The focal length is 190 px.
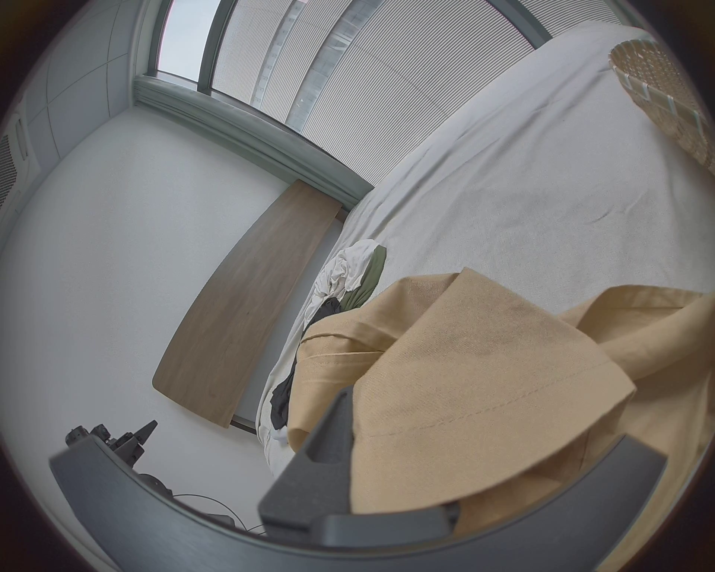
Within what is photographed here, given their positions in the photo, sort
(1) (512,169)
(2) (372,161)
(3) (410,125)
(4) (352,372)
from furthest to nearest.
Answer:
(2) (372,161) → (3) (410,125) → (1) (512,169) → (4) (352,372)

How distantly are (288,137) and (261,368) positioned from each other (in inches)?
52.87

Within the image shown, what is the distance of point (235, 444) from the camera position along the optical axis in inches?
24.44

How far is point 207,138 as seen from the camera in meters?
1.022

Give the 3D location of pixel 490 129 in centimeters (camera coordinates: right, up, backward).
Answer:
(31.8, 37.3, -31.7)

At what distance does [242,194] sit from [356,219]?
2.593 feet

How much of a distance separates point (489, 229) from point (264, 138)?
4.577 ft

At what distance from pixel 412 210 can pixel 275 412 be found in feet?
2.001

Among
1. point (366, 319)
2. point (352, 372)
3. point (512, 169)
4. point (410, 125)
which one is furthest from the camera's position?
point (410, 125)

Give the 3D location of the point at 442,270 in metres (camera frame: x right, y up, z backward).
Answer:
(0.129, 0.024, -0.272)

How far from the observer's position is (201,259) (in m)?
0.830

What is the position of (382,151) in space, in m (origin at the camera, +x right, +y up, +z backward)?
(0.164, 0.843, -1.046)

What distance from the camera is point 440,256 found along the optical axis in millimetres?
289

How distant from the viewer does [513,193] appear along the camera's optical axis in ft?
0.666

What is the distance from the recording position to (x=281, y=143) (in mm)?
1011

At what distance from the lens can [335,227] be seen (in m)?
1.347

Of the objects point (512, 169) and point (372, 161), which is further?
point (372, 161)

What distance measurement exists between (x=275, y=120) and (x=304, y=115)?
24.6 cm

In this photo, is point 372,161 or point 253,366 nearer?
point 253,366

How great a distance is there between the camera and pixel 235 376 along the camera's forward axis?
0.712 m

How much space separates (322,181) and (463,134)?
99.3 centimetres

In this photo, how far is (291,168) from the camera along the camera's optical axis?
118.1 centimetres

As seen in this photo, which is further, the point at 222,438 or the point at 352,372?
the point at 222,438
